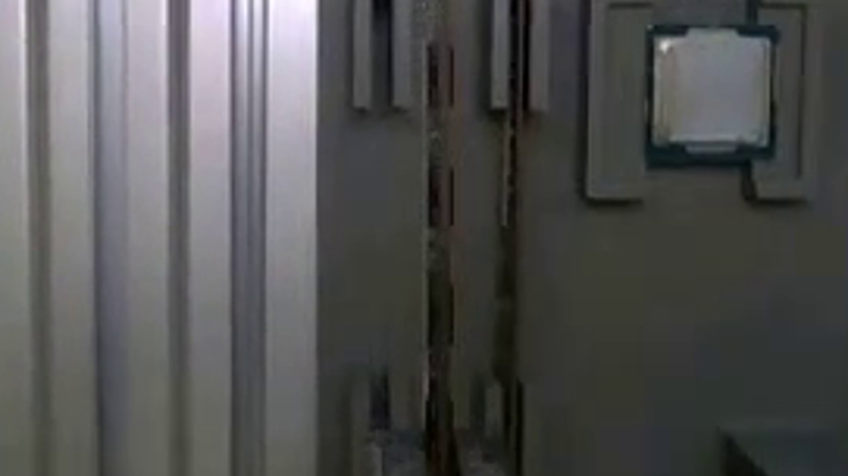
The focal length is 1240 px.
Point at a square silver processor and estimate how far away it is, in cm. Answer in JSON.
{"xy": [708, 70], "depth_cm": 33.3}
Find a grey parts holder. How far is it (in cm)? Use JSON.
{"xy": [702, 299], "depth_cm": 35.0}
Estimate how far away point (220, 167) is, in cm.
35.0
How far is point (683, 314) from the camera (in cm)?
35.0
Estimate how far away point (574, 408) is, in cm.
35.2
